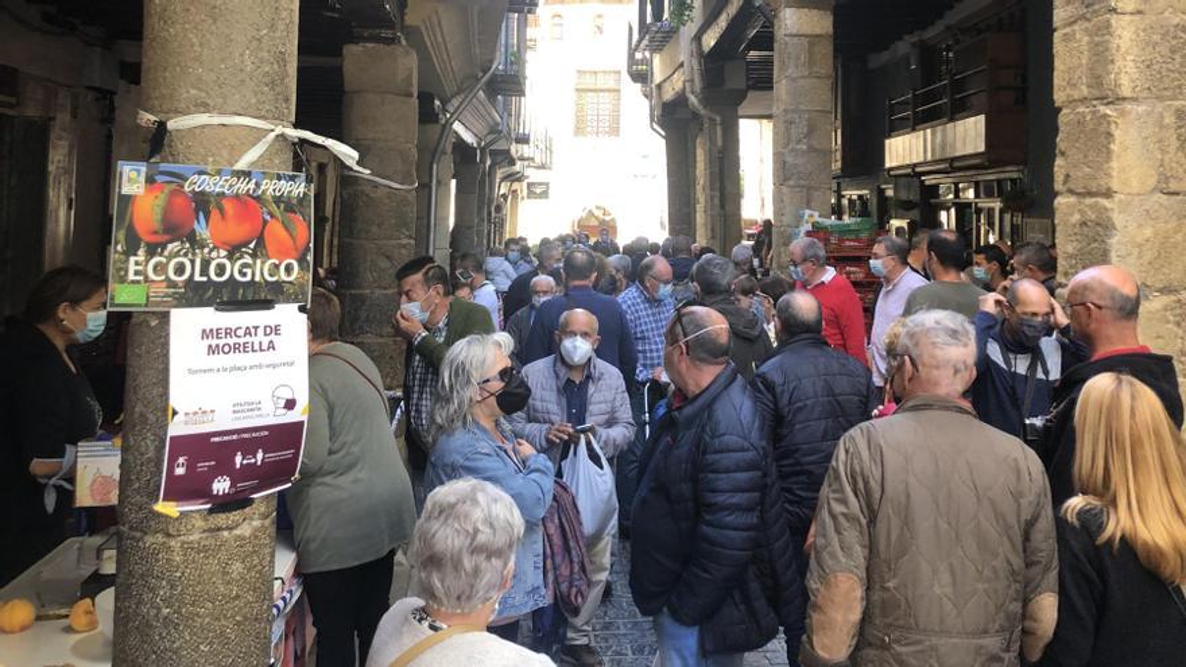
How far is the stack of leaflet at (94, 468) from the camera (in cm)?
367.8
